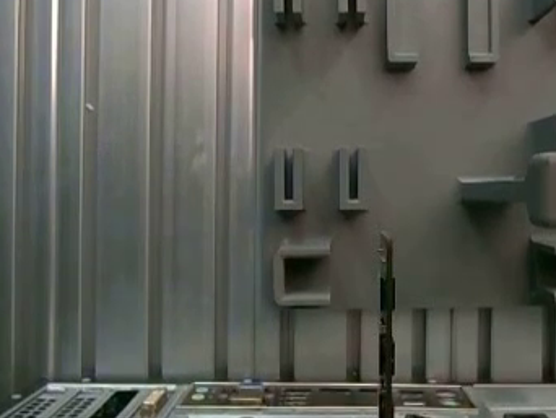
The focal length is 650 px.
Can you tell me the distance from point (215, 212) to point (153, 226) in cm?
3.7

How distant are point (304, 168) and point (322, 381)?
0.412 feet

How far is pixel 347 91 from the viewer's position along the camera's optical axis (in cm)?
37.5

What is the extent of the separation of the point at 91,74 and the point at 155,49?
4.0cm

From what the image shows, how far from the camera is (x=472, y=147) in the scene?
0.370 m

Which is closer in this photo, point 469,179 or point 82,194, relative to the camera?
point 469,179

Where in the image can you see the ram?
(384, 313)

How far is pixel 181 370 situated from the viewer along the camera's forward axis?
1.280 ft

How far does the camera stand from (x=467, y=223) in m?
0.372

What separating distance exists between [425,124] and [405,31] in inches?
2.15

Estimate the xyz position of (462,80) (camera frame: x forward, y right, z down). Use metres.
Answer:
(0.369, 0.109, -0.076)

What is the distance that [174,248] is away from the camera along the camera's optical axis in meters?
0.390

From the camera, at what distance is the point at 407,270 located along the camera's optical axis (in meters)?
0.376

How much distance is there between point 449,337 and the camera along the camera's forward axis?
37.9 cm

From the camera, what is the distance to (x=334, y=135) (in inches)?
14.79

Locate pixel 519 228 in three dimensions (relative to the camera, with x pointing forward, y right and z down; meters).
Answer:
(0.369, 0.143, 0.012)

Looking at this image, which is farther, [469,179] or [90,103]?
[90,103]
